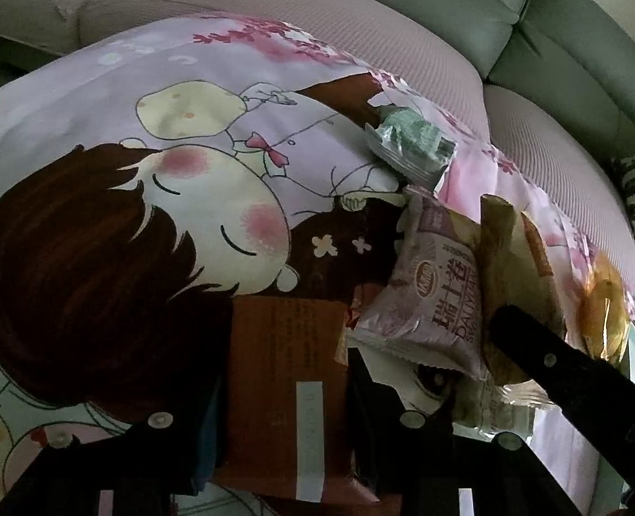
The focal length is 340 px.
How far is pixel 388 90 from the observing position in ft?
0.967

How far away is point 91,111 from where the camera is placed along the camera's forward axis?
0.498ft

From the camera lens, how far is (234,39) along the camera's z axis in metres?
0.255

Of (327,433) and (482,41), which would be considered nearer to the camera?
(327,433)

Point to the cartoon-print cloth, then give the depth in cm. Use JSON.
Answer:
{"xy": [75, 125], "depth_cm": 14.2}

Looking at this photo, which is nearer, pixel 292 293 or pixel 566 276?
pixel 292 293

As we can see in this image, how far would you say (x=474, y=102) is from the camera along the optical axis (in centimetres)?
48.6

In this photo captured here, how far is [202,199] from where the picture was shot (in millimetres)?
149

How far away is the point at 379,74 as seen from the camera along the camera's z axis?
30.8 cm

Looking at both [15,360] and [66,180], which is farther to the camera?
[66,180]

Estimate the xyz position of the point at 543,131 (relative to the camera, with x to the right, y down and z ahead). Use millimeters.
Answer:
(455, -252, 525)

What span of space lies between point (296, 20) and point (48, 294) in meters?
0.466

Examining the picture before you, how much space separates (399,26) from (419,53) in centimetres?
14.6

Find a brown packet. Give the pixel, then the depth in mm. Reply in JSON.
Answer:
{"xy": [284, 377], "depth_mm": 98}

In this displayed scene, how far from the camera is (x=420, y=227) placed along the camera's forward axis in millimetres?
166

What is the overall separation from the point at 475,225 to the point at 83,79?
10.47 inches

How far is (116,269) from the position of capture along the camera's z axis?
4.57 inches

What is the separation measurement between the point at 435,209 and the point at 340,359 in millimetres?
106

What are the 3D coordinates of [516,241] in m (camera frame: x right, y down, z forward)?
(0.090, -0.008, 0.133)
